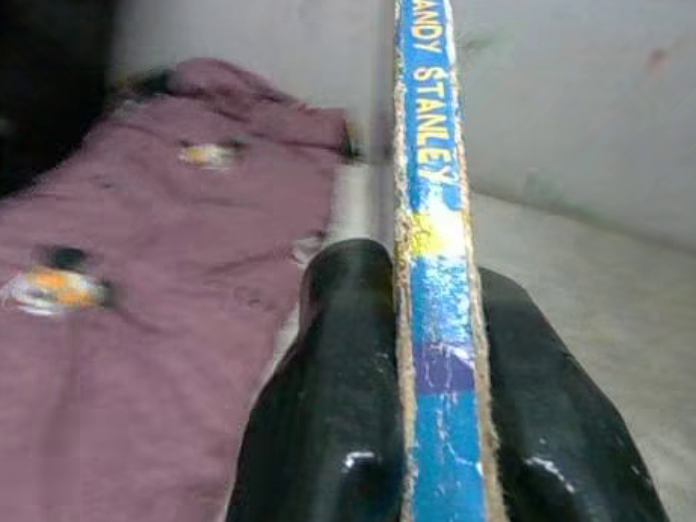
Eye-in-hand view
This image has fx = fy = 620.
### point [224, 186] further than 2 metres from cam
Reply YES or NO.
NO.

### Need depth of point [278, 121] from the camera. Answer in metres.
It's 1.264 metres away.

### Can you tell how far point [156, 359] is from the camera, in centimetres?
Its depth is about 62.7 centimetres.

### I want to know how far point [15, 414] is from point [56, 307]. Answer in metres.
Around 0.166 metres.

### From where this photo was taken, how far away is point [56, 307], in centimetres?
I'd say 68.2 centimetres.

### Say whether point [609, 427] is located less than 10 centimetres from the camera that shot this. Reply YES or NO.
YES.

